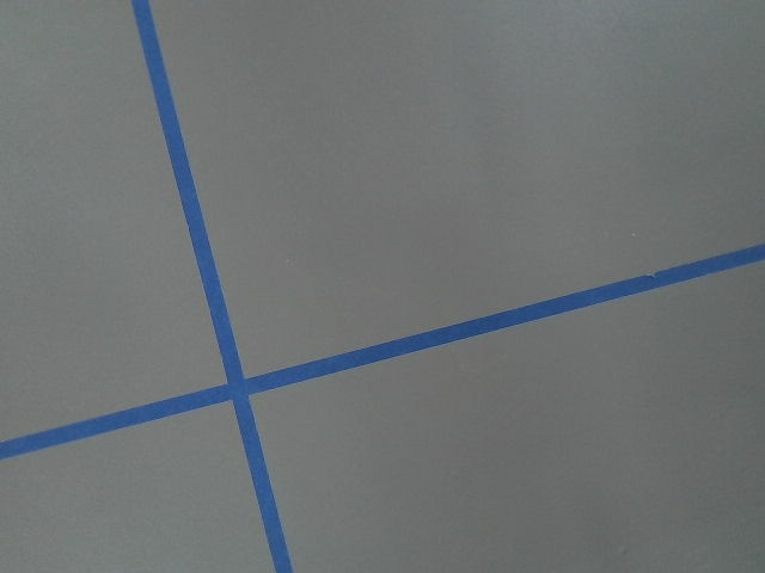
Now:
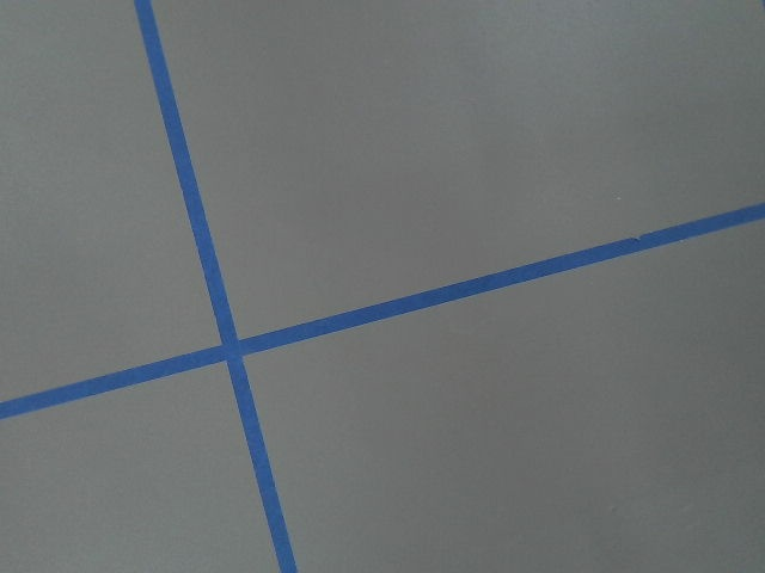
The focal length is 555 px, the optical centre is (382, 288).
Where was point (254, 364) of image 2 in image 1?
[260, 404]
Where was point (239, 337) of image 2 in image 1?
[246, 375]
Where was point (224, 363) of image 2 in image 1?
[230, 402]
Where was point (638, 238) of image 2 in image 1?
[653, 275]
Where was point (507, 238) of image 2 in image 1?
[519, 275]
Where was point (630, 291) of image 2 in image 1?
[644, 330]
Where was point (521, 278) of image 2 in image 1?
[533, 316]
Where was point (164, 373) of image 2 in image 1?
[169, 412]
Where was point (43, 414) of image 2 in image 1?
[46, 454]
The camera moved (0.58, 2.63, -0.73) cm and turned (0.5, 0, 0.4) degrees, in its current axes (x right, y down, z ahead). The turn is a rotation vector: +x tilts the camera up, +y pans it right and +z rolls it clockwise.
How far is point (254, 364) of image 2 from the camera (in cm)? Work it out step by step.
In image 1: (260, 404)
Lens distortion: small
Corrected for the turn = (260, 404) rotated by (-0.5, 0, -0.4) degrees = (261, 410)
Shift in y = 410 − 364 = 46 px
Pixels from centre = 410 − 288 = 122 px
Depth = (focal length × move down − pixels from centre × move ahead) ÷ shift = (555 × 2.63 − 122 × (-0.73)) ÷ 46 = (1459.65 − (-89.06)) ÷ 46 = 1548.71 ÷ 46 = 33.7 cm
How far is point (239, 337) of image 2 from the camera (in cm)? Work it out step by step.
In image 1: (246, 375)
Lens distortion: small
Corrected for the turn = (246, 375) rotated by (-0.5, 0, -0.4) degrees = (246, 381)
Shift in y = 381 − 337 = 44 px
Pixels from centre = 381 − 288 = 93 px
Depth = (focal length × move down − pixels from centre × move ahead) ÷ shift = (555 × 2.63 − 93 × (-0.73)) ÷ 44 = (1459.65 − (-67.89)) ÷ 44 = 1527.54 ÷ 44 = 34.7 cm
